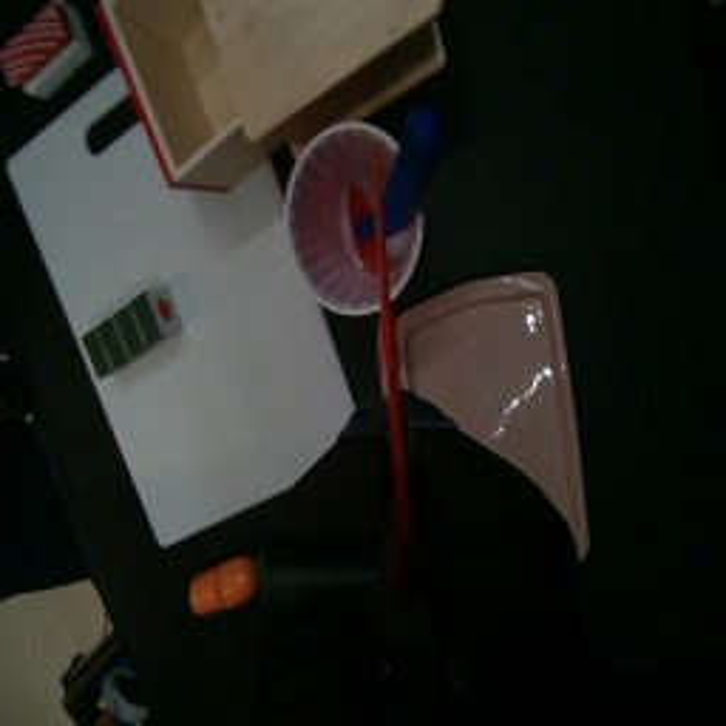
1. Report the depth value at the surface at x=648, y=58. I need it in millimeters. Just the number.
363
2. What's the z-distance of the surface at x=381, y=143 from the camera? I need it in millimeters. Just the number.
324
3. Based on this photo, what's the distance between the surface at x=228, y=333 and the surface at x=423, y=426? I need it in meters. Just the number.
0.389
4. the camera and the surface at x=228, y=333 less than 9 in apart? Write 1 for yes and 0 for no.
0
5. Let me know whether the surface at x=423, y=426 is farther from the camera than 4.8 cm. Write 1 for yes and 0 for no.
1
